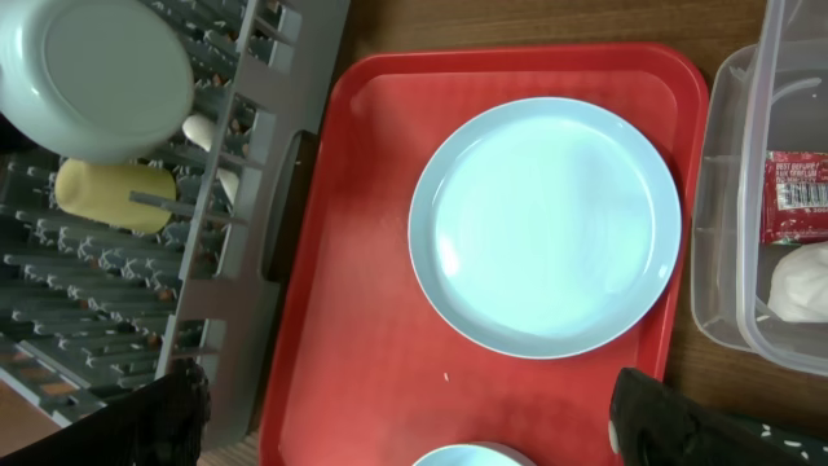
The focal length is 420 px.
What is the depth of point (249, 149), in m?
0.36
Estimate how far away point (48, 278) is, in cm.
47.5
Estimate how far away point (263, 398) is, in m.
0.40
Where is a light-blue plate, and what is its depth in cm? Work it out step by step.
Pixel: (544, 225)
Opposite edges: (450, 323), (639, 133)
Size in pixels = sqrt((639 - 450)^2 + (323 - 133)^2) = 268 px
True size: about 18.5 cm
Depth = focal length * true size / size in pixels = 420 * 18.5 / 268 = 29.0 cm
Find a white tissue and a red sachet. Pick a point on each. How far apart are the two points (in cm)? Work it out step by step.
White tissue: at (805, 284), depth: about 21.4 cm
Red sachet: at (801, 194), depth: about 23.3 cm
Offset in the image plane: about 5.0 cm
Depth offset = 23.3 - 21.4 = 1.9 cm
Straight-line distance = sqrt(offset in the image plane^2 + depth offset^2) = sqrt(5.0^2 + 1.9^2) = 5.3 cm
